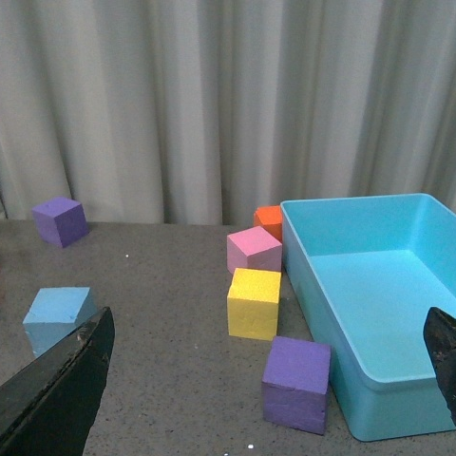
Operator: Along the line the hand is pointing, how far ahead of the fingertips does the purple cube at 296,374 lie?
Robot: around 0.160m
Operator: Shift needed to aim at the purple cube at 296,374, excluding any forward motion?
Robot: right: 0.053m; down: 0.218m
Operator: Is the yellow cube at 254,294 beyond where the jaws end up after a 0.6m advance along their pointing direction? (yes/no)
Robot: no
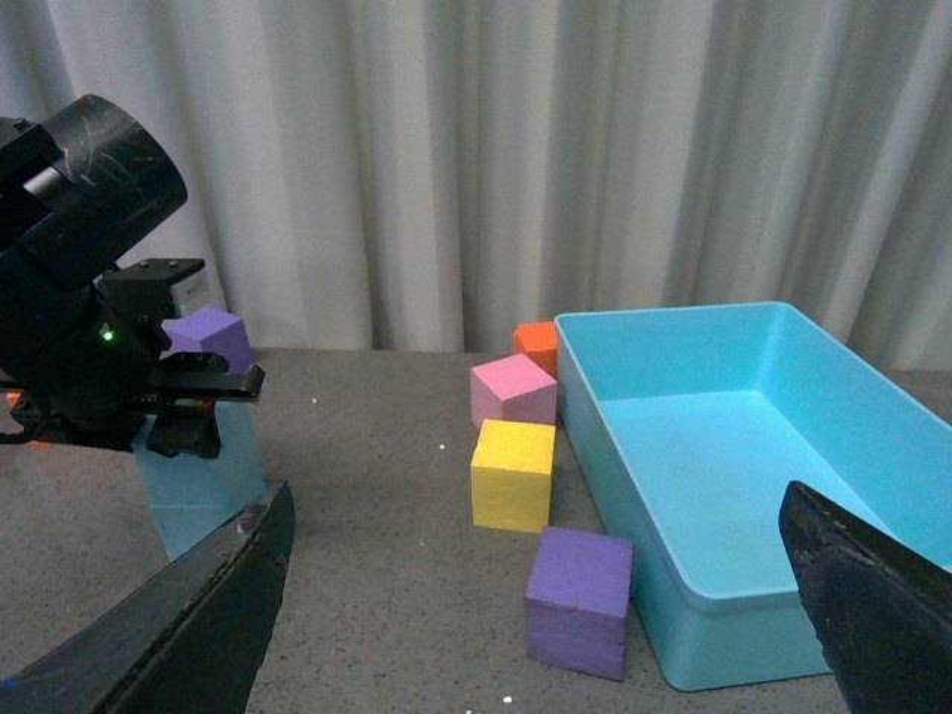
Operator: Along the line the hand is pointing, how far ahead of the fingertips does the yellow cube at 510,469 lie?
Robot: around 0.260m
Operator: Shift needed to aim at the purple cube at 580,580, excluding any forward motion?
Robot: right: 0.053m; down: 0.217m
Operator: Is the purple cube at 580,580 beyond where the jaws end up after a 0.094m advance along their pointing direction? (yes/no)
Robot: yes
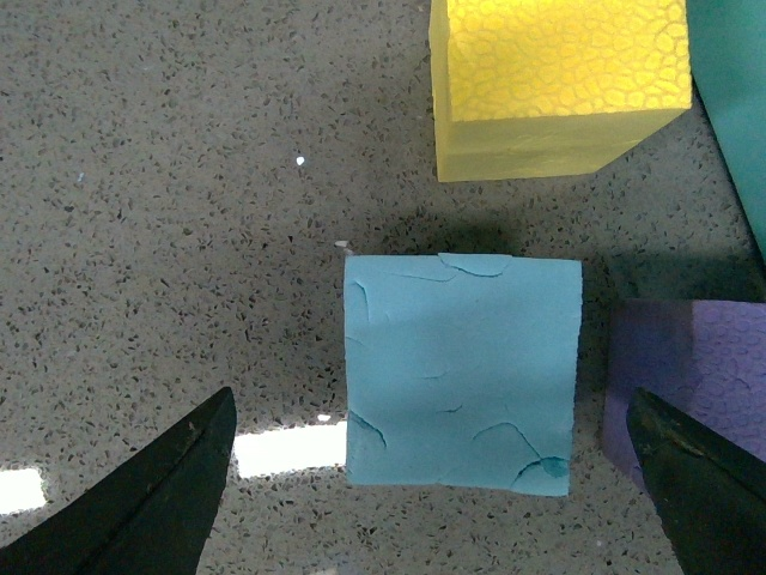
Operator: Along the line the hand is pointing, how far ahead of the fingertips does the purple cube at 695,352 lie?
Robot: around 0.016m
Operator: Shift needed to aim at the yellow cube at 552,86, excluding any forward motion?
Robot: right: 0.032m; up: 0.056m
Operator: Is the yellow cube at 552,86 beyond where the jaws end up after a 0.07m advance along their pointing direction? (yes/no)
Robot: no
